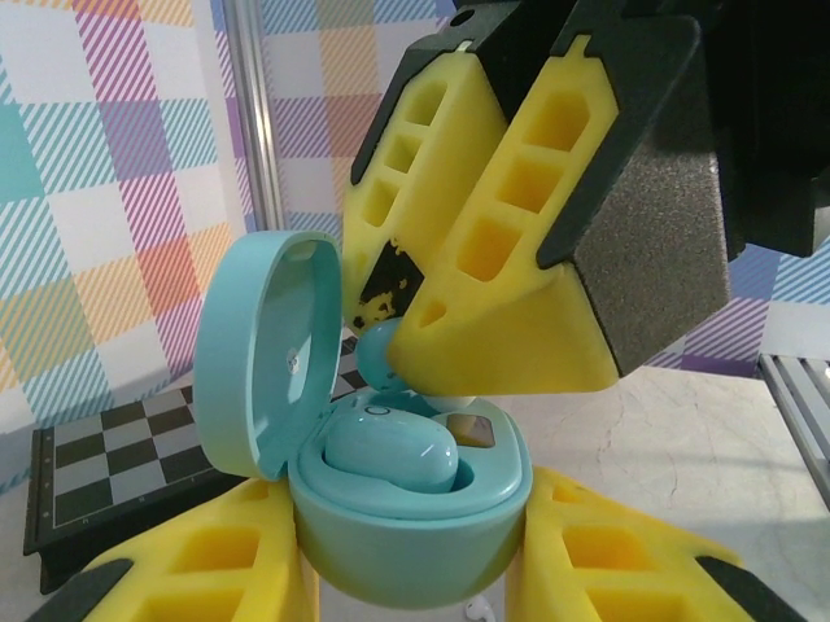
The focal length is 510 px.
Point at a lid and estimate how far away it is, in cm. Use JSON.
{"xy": [269, 324], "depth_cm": 7.9}
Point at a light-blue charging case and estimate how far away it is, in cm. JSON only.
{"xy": [396, 547], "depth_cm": 6.4}
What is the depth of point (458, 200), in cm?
10.9
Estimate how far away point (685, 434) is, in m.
0.518
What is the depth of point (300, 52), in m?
0.744
